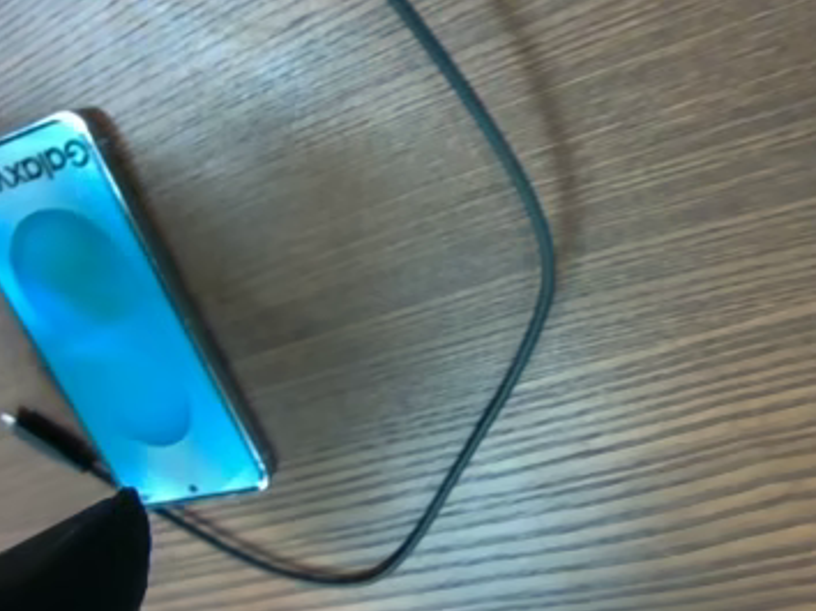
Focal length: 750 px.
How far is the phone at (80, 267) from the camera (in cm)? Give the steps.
Physical span: about 14.3 cm
Endpoints: (4, 139), (214, 494)
Span in pixels = sqrt((214 - 4)^2 + (494 - 139)^2) = 412 px
Distance from the camera = focal length * physical span / span in pixels = 750 * 14.3 / 412 = 26.0 cm
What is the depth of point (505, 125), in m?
0.202
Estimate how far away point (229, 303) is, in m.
0.251
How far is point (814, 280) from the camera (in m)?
0.197
